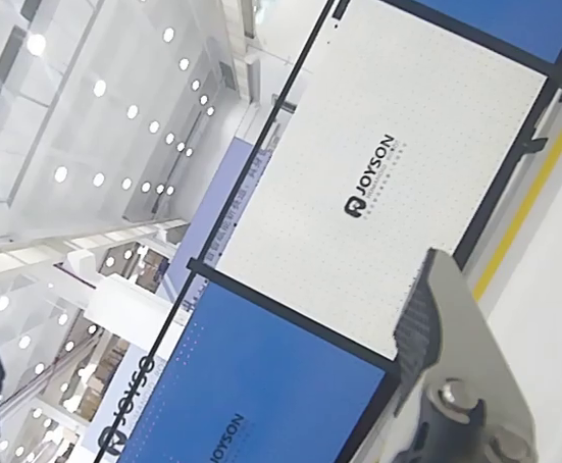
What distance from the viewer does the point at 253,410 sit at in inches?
94.07

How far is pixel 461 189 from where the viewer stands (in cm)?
237.3

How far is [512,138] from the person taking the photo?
2.37 metres

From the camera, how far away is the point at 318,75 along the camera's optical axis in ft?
7.61

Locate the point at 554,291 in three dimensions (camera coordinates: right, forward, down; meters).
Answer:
(0.908, 1.821, 0.202)

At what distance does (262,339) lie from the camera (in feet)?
7.78

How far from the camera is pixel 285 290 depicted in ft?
7.77

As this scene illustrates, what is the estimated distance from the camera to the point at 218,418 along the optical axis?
2384mm

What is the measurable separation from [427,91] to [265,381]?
60.26 inches

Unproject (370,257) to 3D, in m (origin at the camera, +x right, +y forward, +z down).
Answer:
(0.406, 2.372, 0.120)

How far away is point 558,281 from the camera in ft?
6.00

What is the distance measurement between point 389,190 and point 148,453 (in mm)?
1739

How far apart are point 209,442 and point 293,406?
45.2 centimetres

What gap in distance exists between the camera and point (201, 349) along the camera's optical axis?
7.772 ft

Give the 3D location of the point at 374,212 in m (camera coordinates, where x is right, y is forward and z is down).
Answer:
(0.422, 2.360, -0.086)
